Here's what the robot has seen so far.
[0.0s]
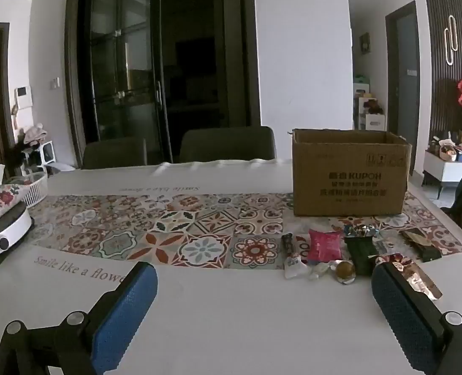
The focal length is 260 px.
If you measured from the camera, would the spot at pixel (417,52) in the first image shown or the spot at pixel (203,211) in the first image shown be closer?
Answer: The spot at pixel (203,211) in the first image shown.
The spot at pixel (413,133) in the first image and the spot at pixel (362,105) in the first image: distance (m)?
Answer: 1.17 m.
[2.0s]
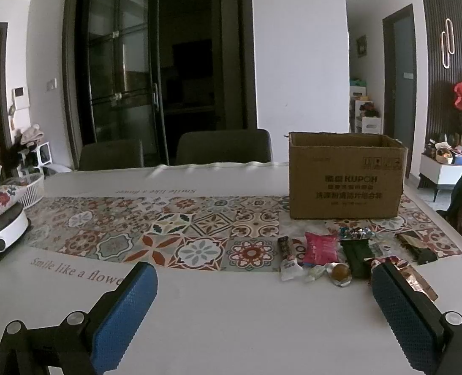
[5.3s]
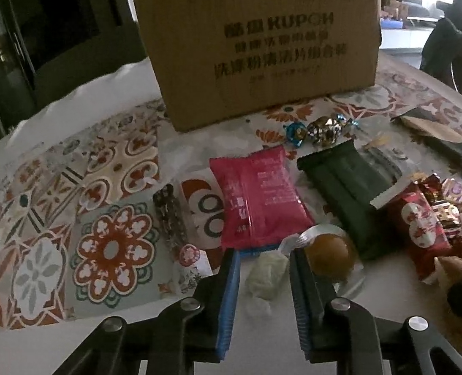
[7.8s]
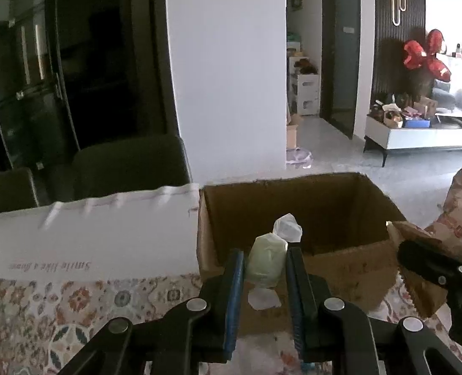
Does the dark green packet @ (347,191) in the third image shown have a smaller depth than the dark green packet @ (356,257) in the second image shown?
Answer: Yes.
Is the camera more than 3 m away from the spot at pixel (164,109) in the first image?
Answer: No.
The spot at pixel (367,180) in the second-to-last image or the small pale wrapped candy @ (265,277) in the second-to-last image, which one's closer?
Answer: The small pale wrapped candy @ (265,277) in the second-to-last image.
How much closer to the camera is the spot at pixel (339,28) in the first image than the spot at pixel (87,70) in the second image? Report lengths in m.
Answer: 0.45 m.
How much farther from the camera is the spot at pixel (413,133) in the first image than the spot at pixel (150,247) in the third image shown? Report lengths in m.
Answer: 2.38 m.
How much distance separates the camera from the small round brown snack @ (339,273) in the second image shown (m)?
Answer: 0.33 m.
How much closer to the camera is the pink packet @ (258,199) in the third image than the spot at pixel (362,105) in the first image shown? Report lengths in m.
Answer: 3.37 m.
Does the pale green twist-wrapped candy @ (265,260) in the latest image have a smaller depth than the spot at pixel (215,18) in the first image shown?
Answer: Yes.
